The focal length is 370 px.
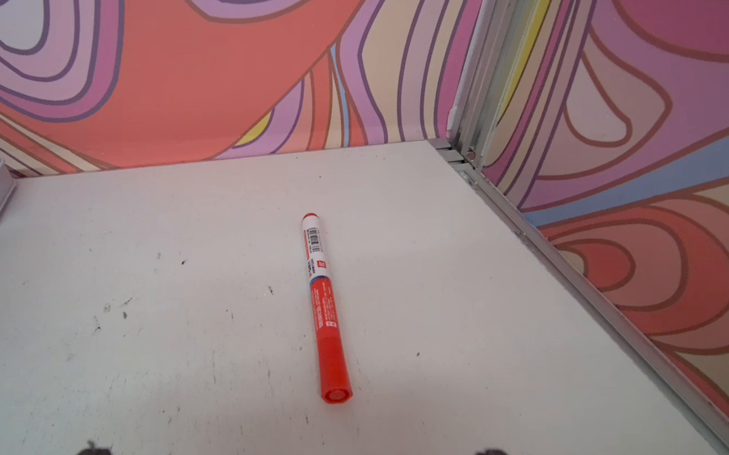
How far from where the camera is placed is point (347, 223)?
318 millimetres

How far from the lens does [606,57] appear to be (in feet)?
1.108

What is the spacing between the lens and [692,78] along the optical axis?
285mm

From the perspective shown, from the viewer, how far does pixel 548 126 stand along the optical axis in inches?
15.38

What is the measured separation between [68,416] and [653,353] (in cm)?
36.3

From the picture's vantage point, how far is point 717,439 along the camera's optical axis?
23.7cm

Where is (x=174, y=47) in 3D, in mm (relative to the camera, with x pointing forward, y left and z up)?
(342, 182, 160)

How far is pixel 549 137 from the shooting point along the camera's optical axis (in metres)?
0.391

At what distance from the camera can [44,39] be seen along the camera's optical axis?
300mm

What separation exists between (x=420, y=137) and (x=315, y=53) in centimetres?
16.4

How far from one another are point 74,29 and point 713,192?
494mm

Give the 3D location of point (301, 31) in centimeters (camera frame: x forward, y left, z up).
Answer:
(37.6, 6.5, 17.9)

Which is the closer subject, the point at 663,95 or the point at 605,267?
the point at 663,95

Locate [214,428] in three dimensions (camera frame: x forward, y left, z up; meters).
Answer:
(0.174, 0.077, -0.097)

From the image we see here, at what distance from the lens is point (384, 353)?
0.225m

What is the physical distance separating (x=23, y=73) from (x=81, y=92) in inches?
1.88

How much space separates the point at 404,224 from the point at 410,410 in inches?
6.18

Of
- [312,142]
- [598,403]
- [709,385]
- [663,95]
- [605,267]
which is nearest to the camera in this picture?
[598,403]

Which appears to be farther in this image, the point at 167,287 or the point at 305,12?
the point at 305,12

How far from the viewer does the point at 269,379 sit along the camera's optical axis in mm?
200

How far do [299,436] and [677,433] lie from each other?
7.74 inches

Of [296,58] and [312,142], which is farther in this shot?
[312,142]

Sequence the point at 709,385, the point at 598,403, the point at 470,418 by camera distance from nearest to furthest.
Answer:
the point at 470,418 → the point at 598,403 → the point at 709,385
